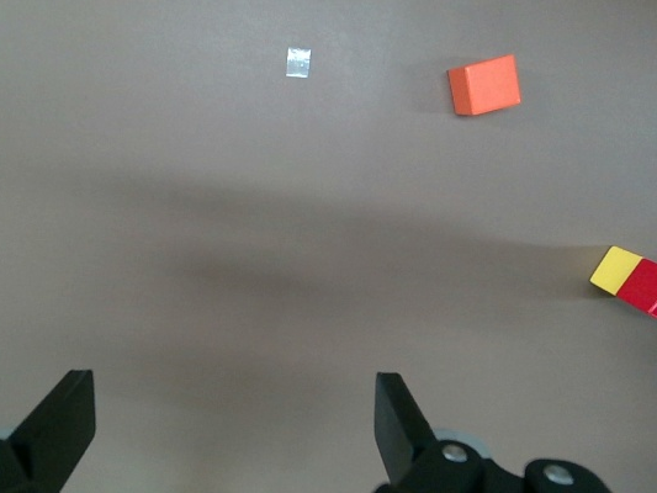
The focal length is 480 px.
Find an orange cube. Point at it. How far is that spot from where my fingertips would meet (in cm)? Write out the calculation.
Where the fingertips would meet: at (236, 383), depth ≈ 16.4 cm
Orange cube: at (486, 86), depth ≈ 47.4 cm
Forward = object depth - fingertip depth = 47.4 - 16.4 = 31.0 cm
Right of the fingertips ≈ 22.9 cm
Down from the fingertips ≈ -17.8 cm
Straight-line distance = sqrt(forward^2 + right^2 + down^2) = sqrt(31.0^2 + 22.9^2 + (-17.8)^2) = 42.5 cm
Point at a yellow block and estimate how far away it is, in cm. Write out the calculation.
Location: (620, 261)
Edge pixels: (603, 287), (627, 251)
Size in the image = sqrt((627 - 603)^2 + (287 - 251)^2) = 43 px
Actual size ≈ 4.7 cm
Distance = focal length * actual size / size in the image = 480 * 4.7 / 43 = 52.5 cm
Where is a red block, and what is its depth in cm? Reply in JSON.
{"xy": [639, 290], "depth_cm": 48.8}
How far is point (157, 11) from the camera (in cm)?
50.8
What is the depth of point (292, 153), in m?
0.535
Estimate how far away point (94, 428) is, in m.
0.153
